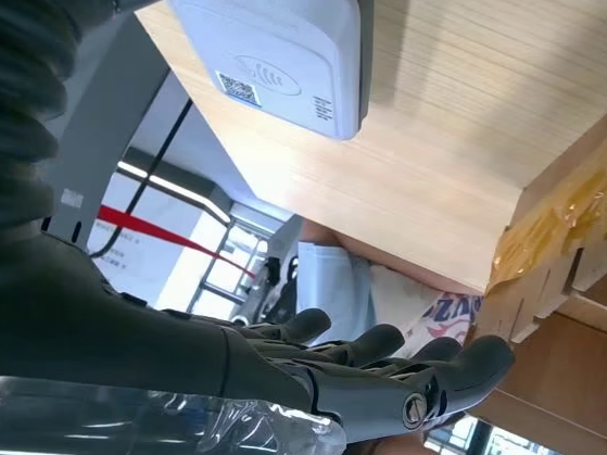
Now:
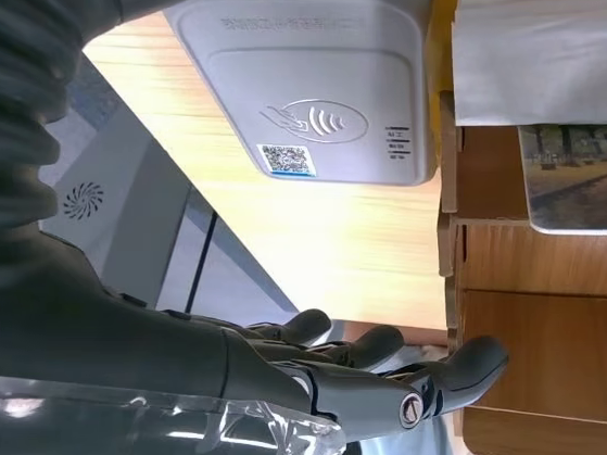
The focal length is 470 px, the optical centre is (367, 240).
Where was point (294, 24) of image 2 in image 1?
[248, 11]
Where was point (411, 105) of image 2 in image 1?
[331, 89]
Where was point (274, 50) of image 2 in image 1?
[232, 19]
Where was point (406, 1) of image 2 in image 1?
[330, 28]
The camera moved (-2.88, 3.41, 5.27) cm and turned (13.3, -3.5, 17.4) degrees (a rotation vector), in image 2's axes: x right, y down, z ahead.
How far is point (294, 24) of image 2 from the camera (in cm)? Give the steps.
Same point in image 1: (248, 11)
Lens distortion: small
Corrected for the turn = (248, 11) rotated by (-13.3, 3.5, -17.4) degrees = (243, 172)
Parallax in y = 172 - 24 = 148 px
Pixels from centre = 172 - 240 = -68 px
Depth = (focal length × move down - pixels from centre × move ahead) / parallax = (470 × 3.41 - (-68) × 5.27) / 148 = (1602.7 - (-358.36)) / 148 = 1961.06 / 148 = 13.3 cm
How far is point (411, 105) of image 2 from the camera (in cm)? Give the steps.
Same point in image 1: (331, 89)
Lens distortion: small
Corrected for the turn = (331, 89) rotated by (-13.3, 3.5, -17.4) degrees = (335, 214)
Parallax in y = 214 - 105 = 109 px
Pixels from centre = 214 - 240 = -26 px
Depth = (focal length × move down - pixels from centre × move ahead) / parallax = (470 × 3.41 - (-26) × 5.27) / 109 = (1602.7 - (-137.02)) / 109 = 1739.72 / 109 = 16.0 cm
